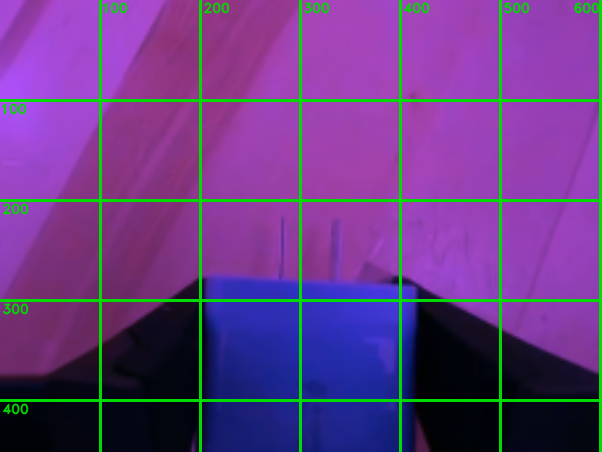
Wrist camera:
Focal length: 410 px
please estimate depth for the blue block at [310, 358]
Approximately 8.1 centimeters.

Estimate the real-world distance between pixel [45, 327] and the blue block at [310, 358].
Best guess: 7.6 centimeters.

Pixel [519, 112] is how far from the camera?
12.0 centimeters from the camera.

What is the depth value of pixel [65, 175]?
It's 11.2 centimeters away.

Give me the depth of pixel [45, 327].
It's roughly 10.5 centimeters from the lens.

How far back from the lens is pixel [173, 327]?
It's 7.5 centimeters away.

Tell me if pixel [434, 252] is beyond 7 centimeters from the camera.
Yes.

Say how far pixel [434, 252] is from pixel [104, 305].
~9.1 centimeters

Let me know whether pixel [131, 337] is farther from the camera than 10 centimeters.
No.

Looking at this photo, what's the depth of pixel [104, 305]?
It's about 10.7 centimeters away.

